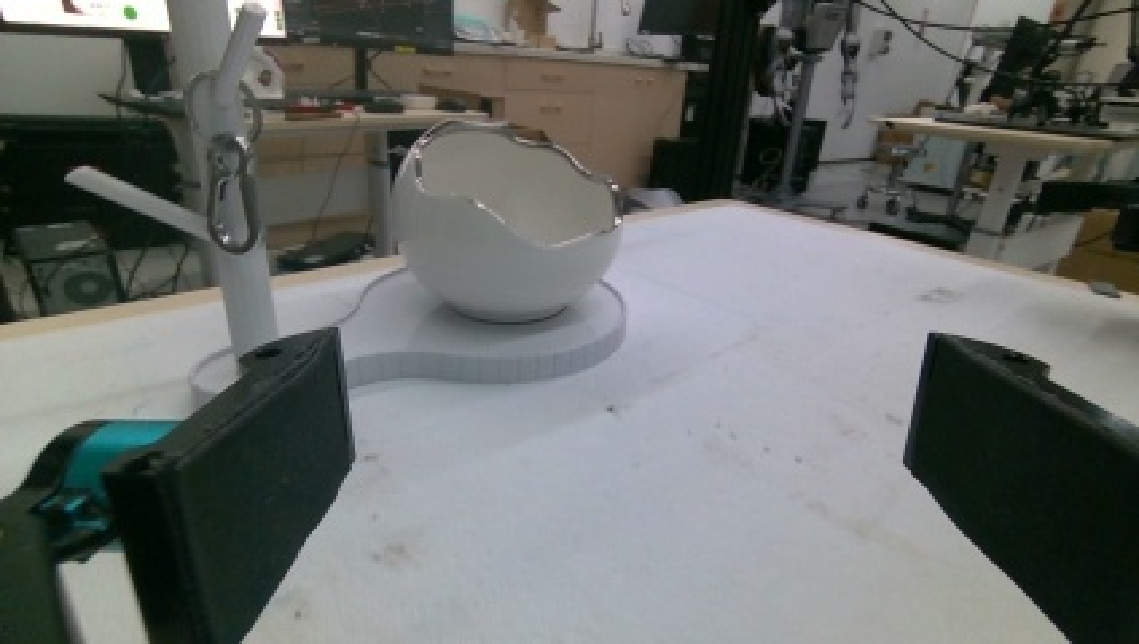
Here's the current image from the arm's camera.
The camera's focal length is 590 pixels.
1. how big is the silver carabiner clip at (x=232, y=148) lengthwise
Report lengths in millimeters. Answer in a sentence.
The longest visible dimension of the silver carabiner clip at (x=232, y=148) is 48 mm.
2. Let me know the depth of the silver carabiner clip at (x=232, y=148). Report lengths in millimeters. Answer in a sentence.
The image puts the silver carabiner clip at (x=232, y=148) at a depth of 231 mm.
